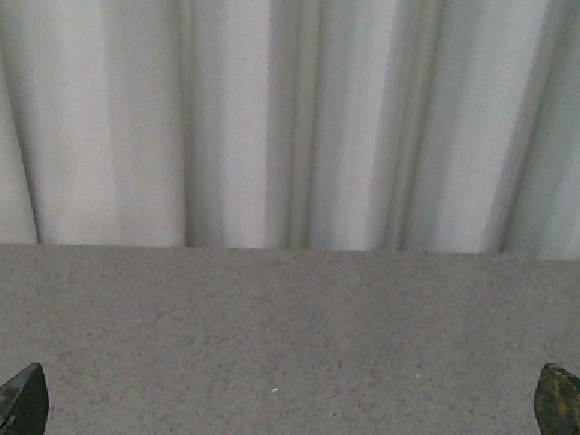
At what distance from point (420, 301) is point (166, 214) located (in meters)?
0.30

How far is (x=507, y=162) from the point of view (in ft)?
2.23

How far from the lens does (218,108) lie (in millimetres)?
637

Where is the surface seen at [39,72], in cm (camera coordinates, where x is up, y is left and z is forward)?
(14.9, 25.7, 59.5)

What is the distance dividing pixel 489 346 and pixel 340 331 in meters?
0.14

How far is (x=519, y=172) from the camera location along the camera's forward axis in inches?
28.24

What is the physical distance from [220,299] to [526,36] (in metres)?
0.40

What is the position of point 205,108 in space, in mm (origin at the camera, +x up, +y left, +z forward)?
(118, 92, 645)

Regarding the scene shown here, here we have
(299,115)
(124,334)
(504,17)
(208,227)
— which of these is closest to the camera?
(124,334)

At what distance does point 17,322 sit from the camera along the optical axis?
1.806 feet

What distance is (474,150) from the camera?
67.8 cm

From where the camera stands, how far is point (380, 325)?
1.911ft

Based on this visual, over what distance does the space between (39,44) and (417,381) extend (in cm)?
48.3

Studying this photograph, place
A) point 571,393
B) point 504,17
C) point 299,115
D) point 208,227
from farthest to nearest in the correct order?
point 208,227 → point 299,115 → point 504,17 → point 571,393

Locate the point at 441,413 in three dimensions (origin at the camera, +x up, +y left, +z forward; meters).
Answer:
(-0.158, -0.121, 0.484)

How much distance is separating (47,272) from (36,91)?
193mm

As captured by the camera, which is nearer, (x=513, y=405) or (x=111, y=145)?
(x=513, y=405)

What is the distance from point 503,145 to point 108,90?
42.1 centimetres

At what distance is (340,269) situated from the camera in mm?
669

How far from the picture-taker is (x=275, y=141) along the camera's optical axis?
64.9 centimetres

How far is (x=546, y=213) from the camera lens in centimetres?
74.5

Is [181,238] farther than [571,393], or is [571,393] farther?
[181,238]

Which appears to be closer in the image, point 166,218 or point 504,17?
point 504,17
